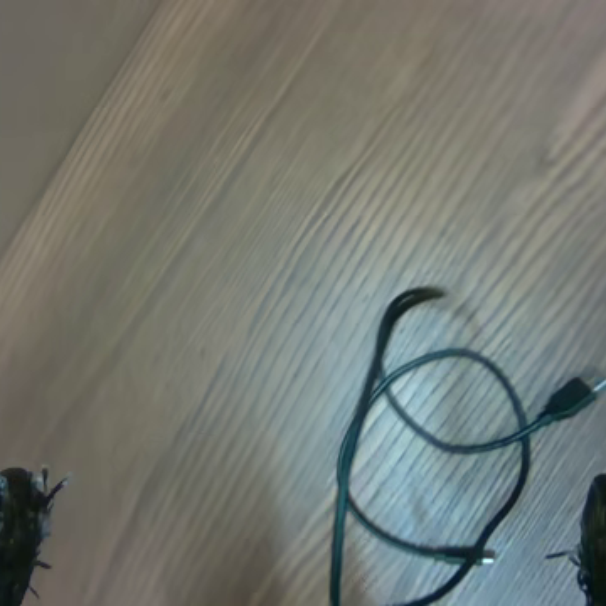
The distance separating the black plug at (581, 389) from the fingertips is 0.292 m.
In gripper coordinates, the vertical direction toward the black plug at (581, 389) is down.
